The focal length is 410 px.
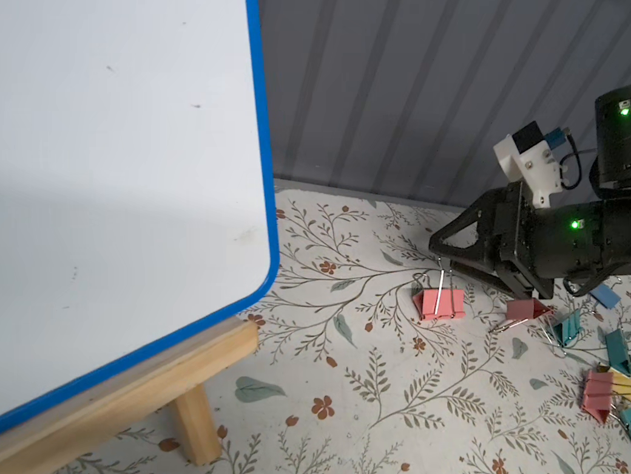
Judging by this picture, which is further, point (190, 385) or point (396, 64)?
point (396, 64)

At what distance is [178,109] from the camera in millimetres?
178

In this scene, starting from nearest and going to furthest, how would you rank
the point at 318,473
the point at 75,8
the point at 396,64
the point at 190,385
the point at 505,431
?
the point at 75,8 → the point at 190,385 → the point at 318,473 → the point at 505,431 → the point at 396,64

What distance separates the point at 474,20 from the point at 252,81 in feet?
1.05

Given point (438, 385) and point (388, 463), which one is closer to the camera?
point (388, 463)

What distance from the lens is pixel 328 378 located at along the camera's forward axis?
30.2cm

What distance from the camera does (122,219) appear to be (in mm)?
175

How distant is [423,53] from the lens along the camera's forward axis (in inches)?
16.87

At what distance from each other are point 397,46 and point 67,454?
0.40 m

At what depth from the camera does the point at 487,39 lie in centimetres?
42.6

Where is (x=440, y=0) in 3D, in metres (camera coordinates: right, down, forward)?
(0.123, -0.212, 0.397)

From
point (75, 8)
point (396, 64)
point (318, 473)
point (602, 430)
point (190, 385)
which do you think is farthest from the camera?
point (396, 64)

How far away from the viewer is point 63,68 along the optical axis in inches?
6.04

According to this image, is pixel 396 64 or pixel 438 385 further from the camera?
pixel 396 64

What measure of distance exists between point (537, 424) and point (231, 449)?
0.817 ft

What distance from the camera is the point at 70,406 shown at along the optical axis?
0.17 metres

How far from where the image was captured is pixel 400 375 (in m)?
0.32

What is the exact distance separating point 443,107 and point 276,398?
35.5 cm

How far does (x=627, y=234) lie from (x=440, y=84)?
26.8 cm

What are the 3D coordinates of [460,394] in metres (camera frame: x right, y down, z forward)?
(0.121, 0.123, 0.316)

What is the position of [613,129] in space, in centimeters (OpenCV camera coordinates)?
(20.6, -7.2, 25.1)

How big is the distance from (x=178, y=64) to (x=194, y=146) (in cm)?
2.8

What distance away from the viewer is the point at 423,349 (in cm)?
34.2
